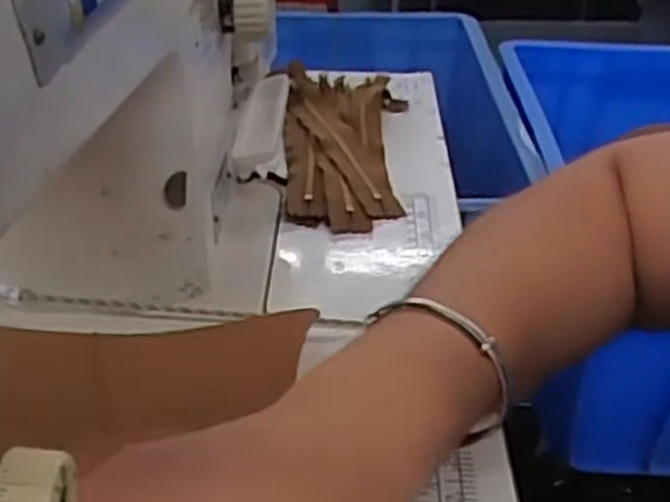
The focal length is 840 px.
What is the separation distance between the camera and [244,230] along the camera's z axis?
0.51 metres

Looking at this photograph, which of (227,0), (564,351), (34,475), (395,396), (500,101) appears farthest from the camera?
(500,101)

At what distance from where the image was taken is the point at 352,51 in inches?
42.51

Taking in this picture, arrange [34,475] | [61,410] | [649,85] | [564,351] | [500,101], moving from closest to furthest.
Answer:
[34,475], [564,351], [61,410], [500,101], [649,85]

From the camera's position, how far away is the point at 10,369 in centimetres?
39.9

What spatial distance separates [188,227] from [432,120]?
0.29m

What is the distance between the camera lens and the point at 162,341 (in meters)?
0.41

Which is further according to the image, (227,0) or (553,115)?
(553,115)

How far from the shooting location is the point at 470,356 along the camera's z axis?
0.30 meters

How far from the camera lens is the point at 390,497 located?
0.25 m

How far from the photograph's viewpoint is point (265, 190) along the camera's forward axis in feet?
1.74

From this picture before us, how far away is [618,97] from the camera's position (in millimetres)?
973

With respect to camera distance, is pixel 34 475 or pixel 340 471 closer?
pixel 34 475

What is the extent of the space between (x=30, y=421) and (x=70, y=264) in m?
0.08

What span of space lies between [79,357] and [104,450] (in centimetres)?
4.6

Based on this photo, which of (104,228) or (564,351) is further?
(104,228)

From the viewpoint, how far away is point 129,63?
29.5cm

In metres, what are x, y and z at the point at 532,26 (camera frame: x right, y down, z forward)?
(0.643, -0.731, 2.754)

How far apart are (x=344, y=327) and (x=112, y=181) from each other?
5.18 inches

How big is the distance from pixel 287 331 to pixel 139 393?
3.07 inches

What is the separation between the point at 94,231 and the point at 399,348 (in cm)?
17.9

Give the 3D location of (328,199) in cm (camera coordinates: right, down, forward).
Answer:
(-0.4, -3.1, 51.6)

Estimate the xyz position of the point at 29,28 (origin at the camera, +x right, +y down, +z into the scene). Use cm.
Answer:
(-7.8, -5.7, 21.5)
